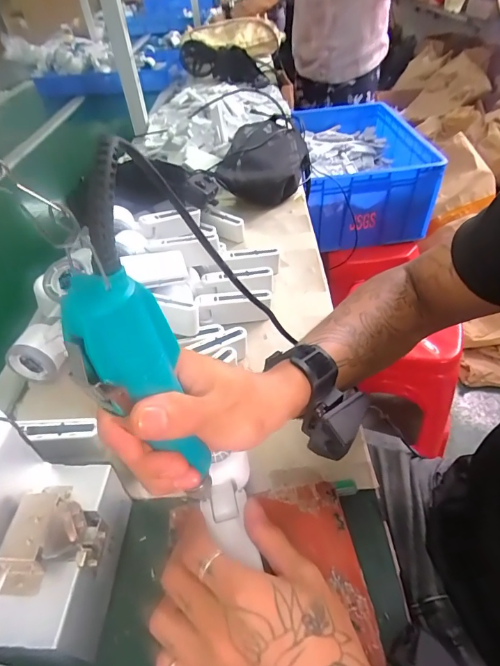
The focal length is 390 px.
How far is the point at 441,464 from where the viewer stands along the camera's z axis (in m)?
0.527

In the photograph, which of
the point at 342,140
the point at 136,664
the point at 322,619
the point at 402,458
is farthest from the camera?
the point at 342,140

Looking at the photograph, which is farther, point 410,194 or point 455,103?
point 455,103

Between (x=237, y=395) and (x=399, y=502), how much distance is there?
363mm

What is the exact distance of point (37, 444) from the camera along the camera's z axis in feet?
1.256

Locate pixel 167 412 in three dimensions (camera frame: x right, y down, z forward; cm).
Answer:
(-4.2, 4.0, 20.1)

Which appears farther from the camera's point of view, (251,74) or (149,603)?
(251,74)

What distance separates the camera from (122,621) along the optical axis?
1.031ft

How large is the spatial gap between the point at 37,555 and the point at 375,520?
0.898 ft

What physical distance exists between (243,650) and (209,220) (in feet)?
1.943

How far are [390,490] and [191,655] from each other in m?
0.349

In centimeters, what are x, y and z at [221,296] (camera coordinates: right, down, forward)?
(-3.8, -4.9, 52.4)

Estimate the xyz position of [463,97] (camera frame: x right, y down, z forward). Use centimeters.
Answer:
(118.2, -130.4, 215.6)

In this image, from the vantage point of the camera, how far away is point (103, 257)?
169mm

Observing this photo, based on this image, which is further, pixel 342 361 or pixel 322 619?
pixel 342 361

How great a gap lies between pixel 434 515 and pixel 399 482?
0.057m

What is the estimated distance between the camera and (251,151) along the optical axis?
30.22 inches

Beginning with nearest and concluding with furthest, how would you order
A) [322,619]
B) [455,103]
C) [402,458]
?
[322,619]
[402,458]
[455,103]

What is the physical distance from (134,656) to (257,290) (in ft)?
1.294

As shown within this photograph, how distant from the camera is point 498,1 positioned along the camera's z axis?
1863 mm

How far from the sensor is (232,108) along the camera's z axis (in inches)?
42.38

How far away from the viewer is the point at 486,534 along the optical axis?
401mm

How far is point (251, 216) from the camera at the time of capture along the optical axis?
75.0 centimetres
